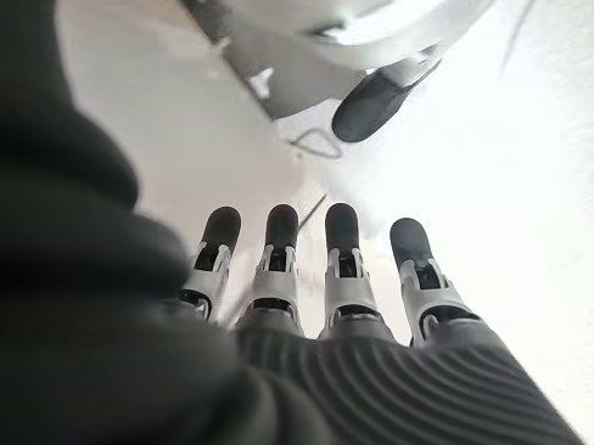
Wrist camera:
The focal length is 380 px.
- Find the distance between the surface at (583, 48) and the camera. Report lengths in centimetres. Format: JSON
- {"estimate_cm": 47.0}
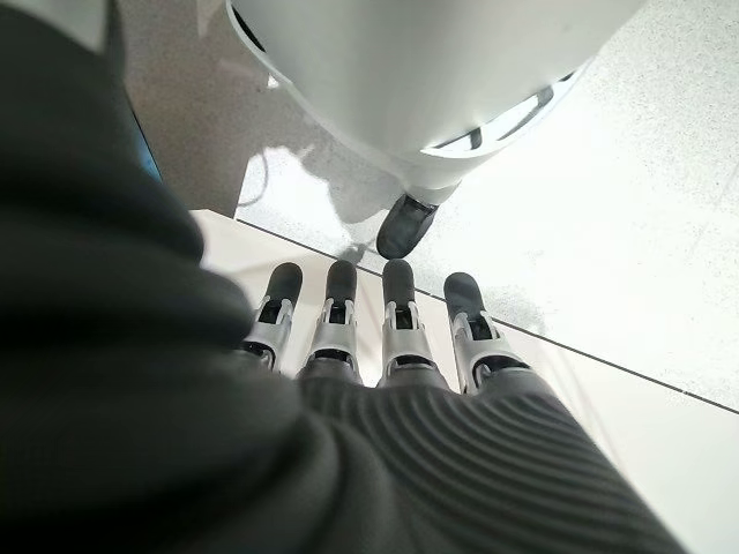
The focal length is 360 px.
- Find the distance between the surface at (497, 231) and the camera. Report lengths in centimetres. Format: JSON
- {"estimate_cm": 55.1}
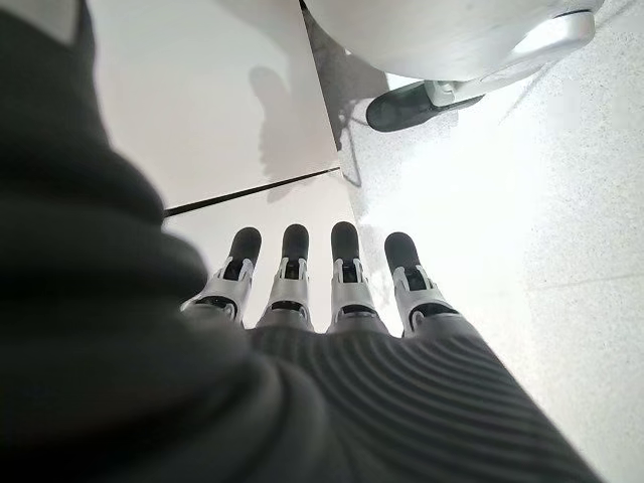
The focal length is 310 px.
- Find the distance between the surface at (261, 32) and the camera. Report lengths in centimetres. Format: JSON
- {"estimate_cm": 34.7}
